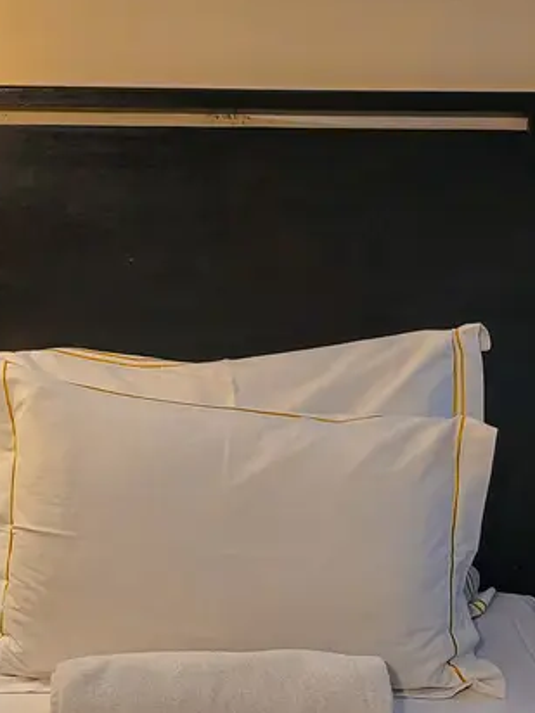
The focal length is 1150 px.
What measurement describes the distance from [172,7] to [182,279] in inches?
17.3

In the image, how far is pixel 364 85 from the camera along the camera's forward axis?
1.92 m

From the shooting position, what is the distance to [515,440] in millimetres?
2018

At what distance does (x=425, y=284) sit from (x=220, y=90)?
1.53ft

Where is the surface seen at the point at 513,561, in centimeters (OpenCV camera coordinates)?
(42, 36, 205)

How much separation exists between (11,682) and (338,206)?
2.99ft

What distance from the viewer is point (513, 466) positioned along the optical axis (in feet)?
6.64

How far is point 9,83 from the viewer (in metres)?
1.84

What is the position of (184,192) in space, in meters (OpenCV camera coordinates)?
(-0.14, -0.27, 1.88)

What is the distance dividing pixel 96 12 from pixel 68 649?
3.27 ft

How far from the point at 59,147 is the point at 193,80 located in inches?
9.7

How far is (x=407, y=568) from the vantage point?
64.8 inches

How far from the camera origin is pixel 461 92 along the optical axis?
1917 mm

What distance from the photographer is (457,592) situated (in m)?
1.76

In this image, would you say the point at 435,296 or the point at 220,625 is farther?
the point at 435,296

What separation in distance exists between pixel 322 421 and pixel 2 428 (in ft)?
1.59

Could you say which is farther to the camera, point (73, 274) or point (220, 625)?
point (73, 274)

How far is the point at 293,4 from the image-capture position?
188 centimetres

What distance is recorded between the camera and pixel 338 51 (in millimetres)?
1907

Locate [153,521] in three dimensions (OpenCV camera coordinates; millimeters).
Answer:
(-161, 231, 1601)
